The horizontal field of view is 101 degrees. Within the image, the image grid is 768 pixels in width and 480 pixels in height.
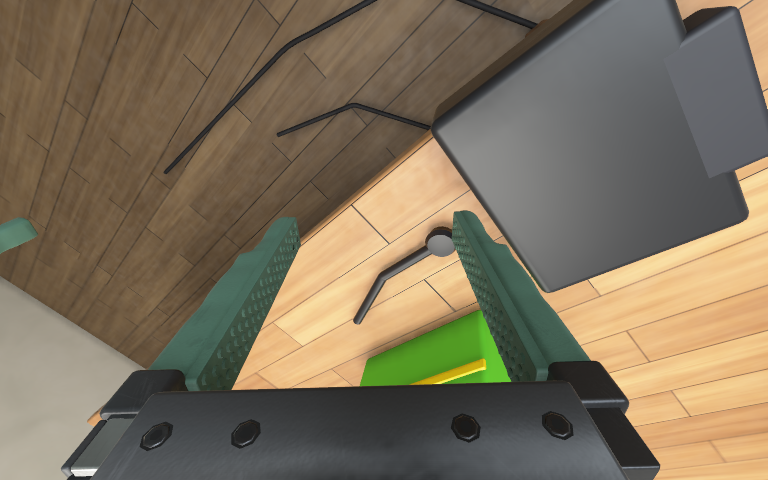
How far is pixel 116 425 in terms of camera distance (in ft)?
0.211

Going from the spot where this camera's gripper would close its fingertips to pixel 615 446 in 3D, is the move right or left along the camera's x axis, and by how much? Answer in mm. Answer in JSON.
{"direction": "right", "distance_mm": 48}

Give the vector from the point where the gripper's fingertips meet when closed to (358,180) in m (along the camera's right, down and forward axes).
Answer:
(-0.095, -0.226, 1.067)

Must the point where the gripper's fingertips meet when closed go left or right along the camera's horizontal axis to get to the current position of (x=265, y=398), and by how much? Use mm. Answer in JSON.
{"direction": "left", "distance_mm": 18}

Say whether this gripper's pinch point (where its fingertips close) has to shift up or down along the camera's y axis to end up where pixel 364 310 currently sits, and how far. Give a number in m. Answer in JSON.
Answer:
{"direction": "down", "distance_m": 0.123}

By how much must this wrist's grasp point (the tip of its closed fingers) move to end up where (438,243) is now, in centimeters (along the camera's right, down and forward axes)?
(7.7, 1.1, 25.1)

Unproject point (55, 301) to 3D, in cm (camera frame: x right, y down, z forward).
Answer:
(-225.1, 42.2, 217.4)

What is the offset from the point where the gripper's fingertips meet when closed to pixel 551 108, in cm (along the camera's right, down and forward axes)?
(13.8, -9.8, 8.4)

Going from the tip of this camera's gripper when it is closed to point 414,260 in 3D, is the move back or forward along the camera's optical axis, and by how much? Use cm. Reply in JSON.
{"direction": "forward", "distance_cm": 27.9}

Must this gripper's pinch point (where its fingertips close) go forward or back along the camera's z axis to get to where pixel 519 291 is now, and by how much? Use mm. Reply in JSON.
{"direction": "back", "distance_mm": 67}

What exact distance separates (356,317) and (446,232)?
23.1 centimetres

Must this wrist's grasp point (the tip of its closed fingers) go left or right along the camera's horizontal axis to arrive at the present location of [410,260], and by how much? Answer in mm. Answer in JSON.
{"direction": "right", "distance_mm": 42}

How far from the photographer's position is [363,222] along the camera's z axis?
1.484 feet

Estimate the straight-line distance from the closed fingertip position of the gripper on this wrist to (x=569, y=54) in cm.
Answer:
20.1

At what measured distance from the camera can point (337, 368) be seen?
0.660 metres

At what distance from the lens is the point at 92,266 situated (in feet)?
6.152

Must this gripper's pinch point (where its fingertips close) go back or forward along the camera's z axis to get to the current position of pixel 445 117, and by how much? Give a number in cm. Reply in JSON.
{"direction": "forward", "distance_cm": 10.6}

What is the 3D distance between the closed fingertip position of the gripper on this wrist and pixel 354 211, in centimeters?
28.2
